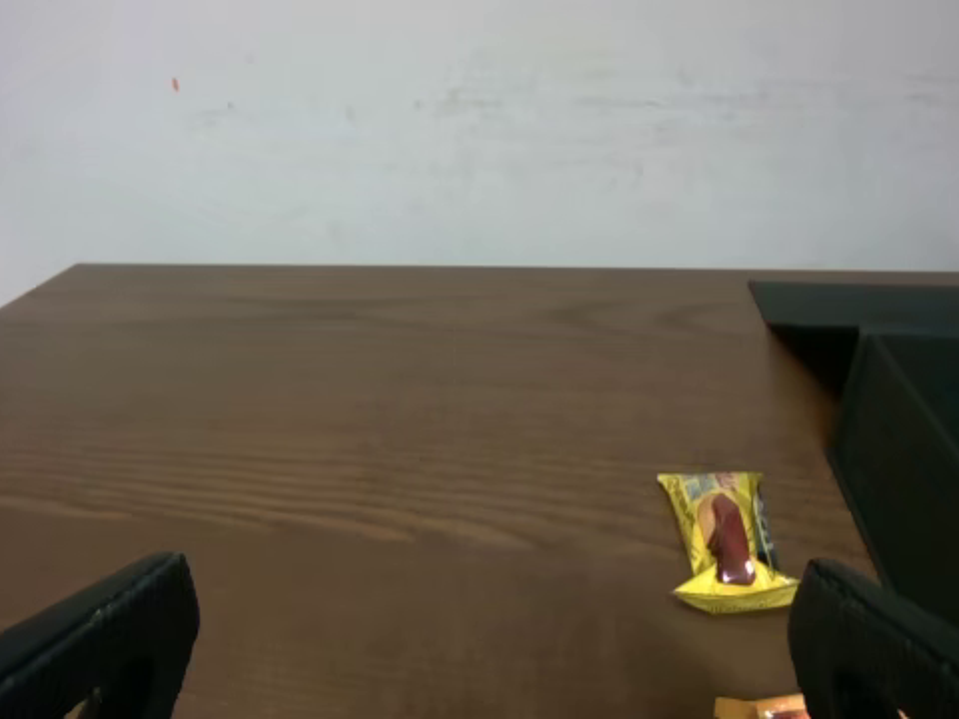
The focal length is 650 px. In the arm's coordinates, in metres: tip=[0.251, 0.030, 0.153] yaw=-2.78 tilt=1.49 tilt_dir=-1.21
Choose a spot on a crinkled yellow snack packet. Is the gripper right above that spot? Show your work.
Crinkled yellow snack packet: pixel (738, 582)
Spot straight below the gripper: below the image
Error right in the image ≈ 0.100 m
Error up in the image ≈ 0.119 m
Image right, in the arm's axes = (cos(yaw), sin(yaw)) = (cos(-2.78), sin(-2.78)) = (-0.935, -0.354)
Image up, in the arm's axes = (-sin(yaw), cos(yaw)) = (0.354, -0.935)
Move = error right · image right + error up · image up = 0.100 · (-0.935, -0.354) + 0.119 · (0.354, -0.935) = (-0.051, -0.147) m
Goal = tip + move = (0.251, 0.030) + (-0.051, -0.147) = (0.200, -0.117) m
Length of the move = √((-0.051)² + (-0.147)²) = 0.156 m
Lined up (within 0.02 m)? 0.156 ≥ 0.02, so no
